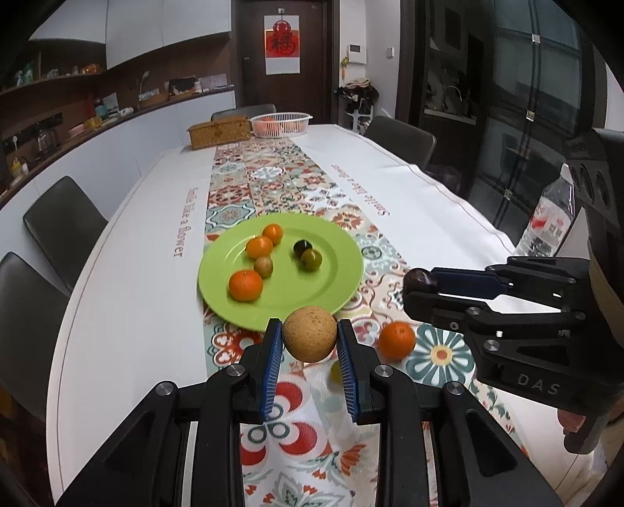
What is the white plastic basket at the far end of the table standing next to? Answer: A brown woven basket.
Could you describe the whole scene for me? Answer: A long table with a white cover and a colorful patterned runner stands in a room with dark chairs around it. A green plate of small round fruits sits on the runner, while a black gripper in front holds a round tan object and another gripper reaches in from the right. Behind the table are a curved counter with cabinets and a dark door with a red decoration.
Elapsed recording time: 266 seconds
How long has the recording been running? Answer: 266 seconds
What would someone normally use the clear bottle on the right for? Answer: It is normally used for holding a drink such as water.
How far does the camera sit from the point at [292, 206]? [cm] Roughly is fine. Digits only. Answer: 45
